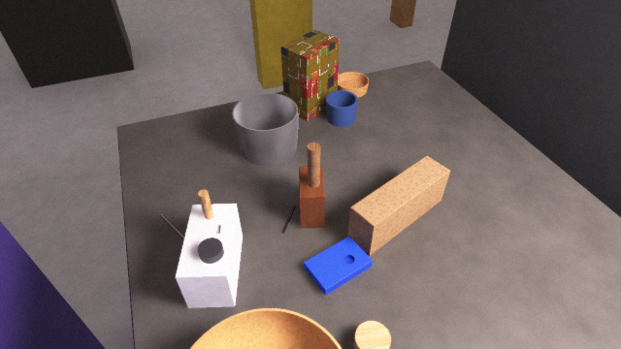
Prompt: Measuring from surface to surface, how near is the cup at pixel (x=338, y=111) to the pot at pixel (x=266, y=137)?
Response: 3.0 inches

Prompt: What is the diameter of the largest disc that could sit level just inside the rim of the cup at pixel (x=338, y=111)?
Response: 2.0 inches

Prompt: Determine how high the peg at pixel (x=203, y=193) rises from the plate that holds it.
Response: 1.7 inches

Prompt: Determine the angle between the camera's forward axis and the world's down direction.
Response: 46°

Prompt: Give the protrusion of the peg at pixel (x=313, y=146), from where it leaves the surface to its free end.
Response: 2.7 inches

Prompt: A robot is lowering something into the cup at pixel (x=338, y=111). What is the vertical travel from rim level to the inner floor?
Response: 1.6 inches

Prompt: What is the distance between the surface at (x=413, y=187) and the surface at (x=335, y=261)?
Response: 5.9 inches

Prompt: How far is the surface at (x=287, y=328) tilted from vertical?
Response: 22°

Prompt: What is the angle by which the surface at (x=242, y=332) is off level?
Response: 67°

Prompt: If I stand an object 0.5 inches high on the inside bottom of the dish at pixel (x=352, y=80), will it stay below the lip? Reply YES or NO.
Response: YES

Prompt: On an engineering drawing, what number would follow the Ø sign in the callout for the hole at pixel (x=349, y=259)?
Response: 0.6 inches

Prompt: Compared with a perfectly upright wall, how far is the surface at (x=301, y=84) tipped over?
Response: 0°

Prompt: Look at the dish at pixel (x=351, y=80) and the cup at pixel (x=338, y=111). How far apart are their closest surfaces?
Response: 1.6 inches

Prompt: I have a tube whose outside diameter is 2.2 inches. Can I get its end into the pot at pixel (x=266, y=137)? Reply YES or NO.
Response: YES

